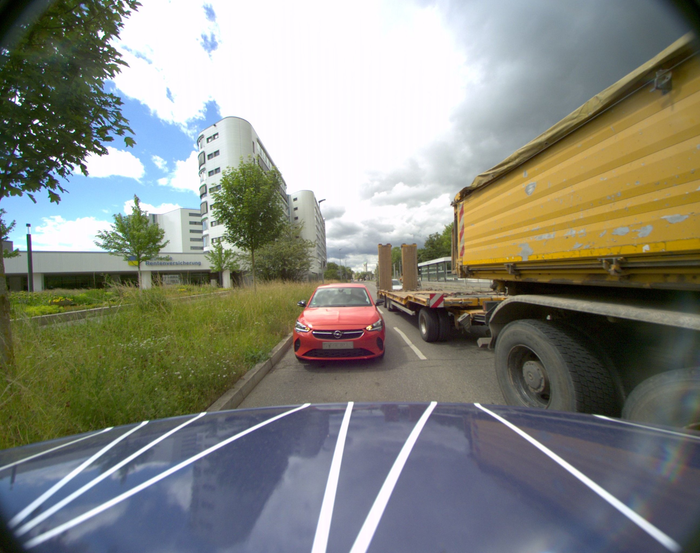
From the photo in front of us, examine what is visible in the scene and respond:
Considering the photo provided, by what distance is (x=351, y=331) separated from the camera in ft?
13.6

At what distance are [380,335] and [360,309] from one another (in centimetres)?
183

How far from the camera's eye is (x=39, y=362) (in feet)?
11.4

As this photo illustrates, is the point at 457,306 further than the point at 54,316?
No

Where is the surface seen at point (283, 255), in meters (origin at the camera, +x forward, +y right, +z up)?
(19.14, -5.26, 1.82)

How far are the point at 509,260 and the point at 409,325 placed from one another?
636cm

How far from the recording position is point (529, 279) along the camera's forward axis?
2.23m

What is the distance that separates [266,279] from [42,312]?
40.1 ft

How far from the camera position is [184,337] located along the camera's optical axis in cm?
520

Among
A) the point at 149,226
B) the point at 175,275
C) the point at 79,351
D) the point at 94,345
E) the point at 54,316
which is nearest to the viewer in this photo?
the point at 79,351

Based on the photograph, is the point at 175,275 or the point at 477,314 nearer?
the point at 477,314

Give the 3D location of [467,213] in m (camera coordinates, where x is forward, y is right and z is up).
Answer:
(3.21, 1.52, 0.85)

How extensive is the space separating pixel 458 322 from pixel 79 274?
1919 inches

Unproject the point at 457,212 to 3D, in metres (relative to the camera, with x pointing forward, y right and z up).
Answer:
(3.48, 1.49, 0.95)

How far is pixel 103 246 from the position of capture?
48.4 feet

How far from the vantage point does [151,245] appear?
1674 cm

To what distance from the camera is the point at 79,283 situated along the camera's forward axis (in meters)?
46.7

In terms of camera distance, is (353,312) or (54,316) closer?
(353,312)

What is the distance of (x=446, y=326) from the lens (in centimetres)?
530

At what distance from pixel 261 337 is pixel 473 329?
4804 millimetres

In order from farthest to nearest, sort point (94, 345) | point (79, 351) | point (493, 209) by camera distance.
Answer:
point (94, 345) > point (79, 351) > point (493, 209)

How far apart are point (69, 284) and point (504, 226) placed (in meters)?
69.7

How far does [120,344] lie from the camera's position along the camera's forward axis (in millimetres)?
4875
